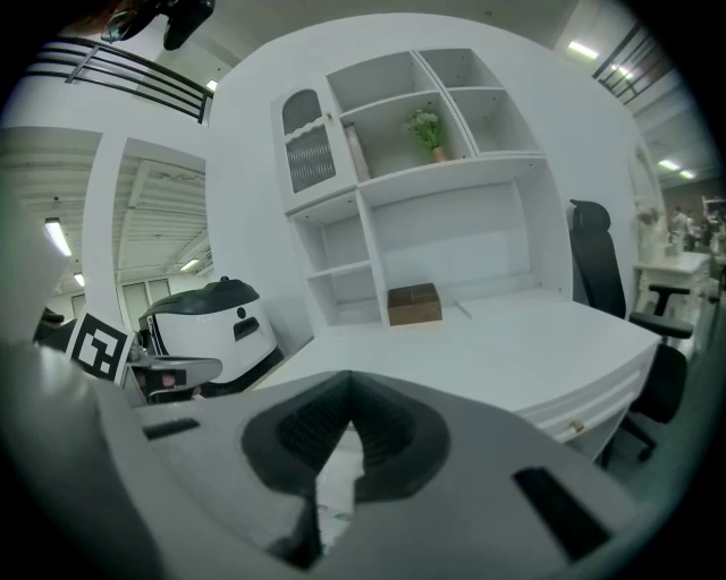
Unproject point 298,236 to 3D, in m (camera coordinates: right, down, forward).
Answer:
(-0.231, -0.204, 0.615)

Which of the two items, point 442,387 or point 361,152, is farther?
point 361,152

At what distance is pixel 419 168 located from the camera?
44.4 centimetres

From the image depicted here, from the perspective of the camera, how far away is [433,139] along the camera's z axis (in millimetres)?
499

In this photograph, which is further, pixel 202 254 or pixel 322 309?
pixel 202 254

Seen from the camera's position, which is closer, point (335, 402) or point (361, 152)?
point (335, 402)

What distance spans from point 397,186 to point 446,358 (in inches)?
21.86

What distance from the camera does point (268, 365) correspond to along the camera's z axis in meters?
0.748

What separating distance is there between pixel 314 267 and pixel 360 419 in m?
0.652

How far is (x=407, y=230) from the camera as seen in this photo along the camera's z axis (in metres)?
0.712

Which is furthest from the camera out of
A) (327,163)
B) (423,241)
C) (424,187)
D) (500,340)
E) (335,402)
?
(423,241)

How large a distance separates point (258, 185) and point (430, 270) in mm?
1104

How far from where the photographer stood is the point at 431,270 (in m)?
0.714

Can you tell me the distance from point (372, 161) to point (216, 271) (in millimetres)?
1328

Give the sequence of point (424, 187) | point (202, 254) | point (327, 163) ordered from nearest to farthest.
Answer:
point (327, 163) < point (424, 187) < point (202, 254)

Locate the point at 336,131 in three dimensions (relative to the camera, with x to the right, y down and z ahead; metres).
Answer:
(-0.082, -0.554, 0.471)

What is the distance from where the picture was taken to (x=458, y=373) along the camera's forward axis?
28.5cm

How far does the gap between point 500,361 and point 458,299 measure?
1.496 feet

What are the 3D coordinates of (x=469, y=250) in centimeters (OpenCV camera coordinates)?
(47.1, -16.8, 65.6)

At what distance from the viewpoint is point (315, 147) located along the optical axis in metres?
0.503

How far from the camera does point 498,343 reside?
0.328 meters

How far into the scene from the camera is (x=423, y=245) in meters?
0.705

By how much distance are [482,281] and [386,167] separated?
656mm
